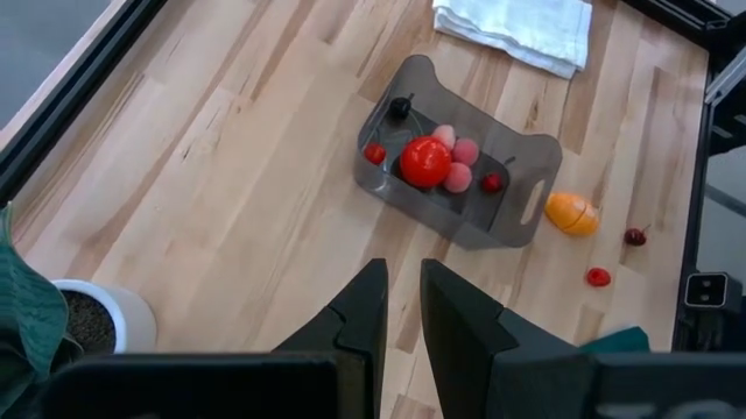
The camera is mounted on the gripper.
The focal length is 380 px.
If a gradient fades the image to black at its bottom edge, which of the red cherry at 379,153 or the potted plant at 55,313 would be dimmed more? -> The potted plant.
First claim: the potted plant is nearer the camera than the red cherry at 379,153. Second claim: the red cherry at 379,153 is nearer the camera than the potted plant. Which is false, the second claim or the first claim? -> The second claim.
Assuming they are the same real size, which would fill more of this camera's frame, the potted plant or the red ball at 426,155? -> The potted plant.
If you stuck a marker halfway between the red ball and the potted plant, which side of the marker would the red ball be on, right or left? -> Right.
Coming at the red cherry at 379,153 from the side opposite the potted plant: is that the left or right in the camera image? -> Right.
